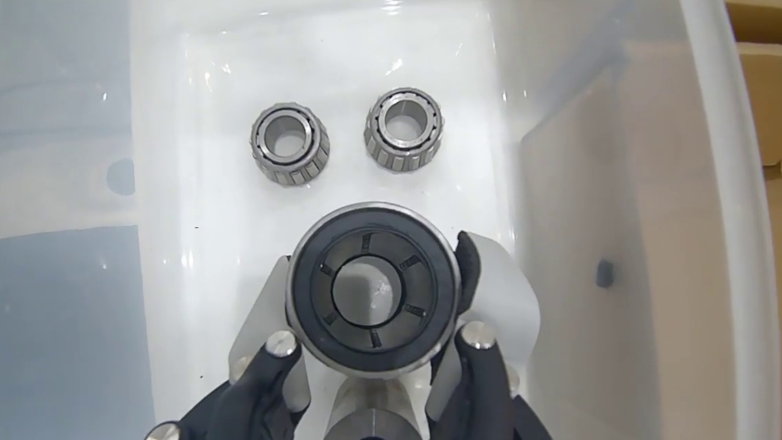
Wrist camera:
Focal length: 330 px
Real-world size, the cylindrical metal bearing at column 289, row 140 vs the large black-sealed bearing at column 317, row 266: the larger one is the large black-sealed bearing.
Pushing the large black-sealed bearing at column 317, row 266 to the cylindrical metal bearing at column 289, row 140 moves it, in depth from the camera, farther
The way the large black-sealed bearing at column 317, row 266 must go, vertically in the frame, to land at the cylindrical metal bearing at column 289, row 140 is up.
